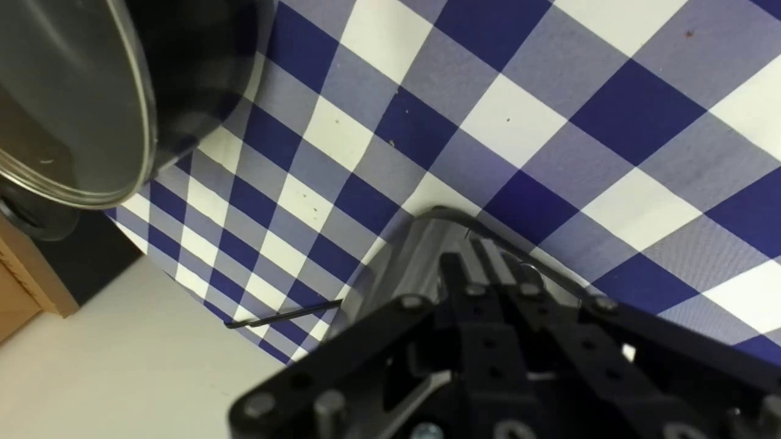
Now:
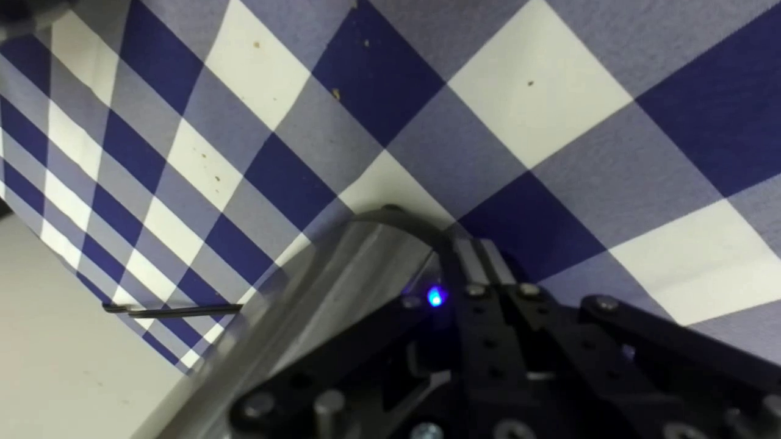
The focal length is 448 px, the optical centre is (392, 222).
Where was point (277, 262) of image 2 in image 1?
[363, 262]
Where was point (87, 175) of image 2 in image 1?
[216, 224]
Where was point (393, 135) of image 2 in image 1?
[432, 162]
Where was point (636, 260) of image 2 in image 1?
[598, 213]
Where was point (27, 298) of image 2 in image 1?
[153, 335]
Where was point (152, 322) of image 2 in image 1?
[267, 329]
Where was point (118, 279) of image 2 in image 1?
[239, 300]
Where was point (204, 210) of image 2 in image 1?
[306, 233]
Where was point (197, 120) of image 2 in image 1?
[299, 173]
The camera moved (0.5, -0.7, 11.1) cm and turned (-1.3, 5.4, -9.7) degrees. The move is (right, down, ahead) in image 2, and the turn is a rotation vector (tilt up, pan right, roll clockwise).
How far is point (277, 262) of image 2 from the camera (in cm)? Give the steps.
In image 1: (363, 262)
Lens distortion: small
Without the rotation = (363, 262) rotated by (1.3, -5.4, 9.7) degrees = (315, 243)
Disparity in x = 315 - 277 = 38 px
Pixels from centre = 315 - 392 = -77 px
Depth = (focal length × move right - pixels from centre × move ahead) / disparity = (448 × 0.5 - (-77) × 11.1) / 38 = (224 - (-854.7)) / 38 = 1078.7 / 38 = 28.4 cm
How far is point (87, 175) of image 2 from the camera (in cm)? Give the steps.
In image 1: (216, 224)
Lens distortion: small
Without the rotation = (216, 224) rotated by (1.3, -5.4, 9.7) degrees = (168, 179)
Disparity in x = 168 - 87 = 81 px
Pixels from centre = 168 - 392 = -224 px
Depth = (focal length × move right - pixels from centre × move ahead) / disparity = (448 × 0.5 - (-224) × 11.1) / 81 = (224 - (-2486.4)) / 81 = 2710.4 / 81 = 33.5 cm
